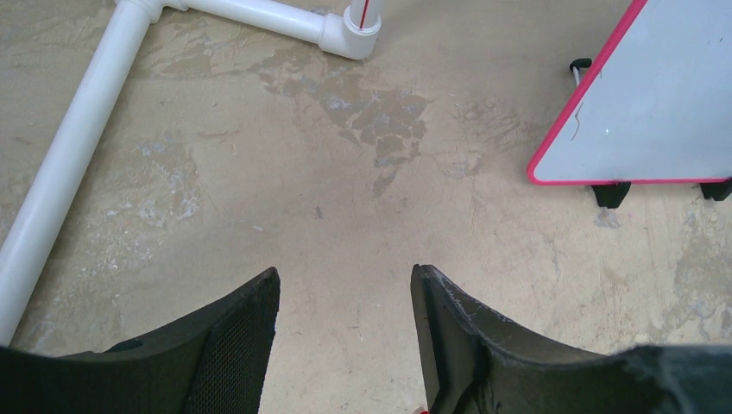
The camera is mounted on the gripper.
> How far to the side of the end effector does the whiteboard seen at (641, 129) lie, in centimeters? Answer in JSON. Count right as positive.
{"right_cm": 24.1}
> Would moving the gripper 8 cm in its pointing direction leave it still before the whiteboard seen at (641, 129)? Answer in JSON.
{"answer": true}
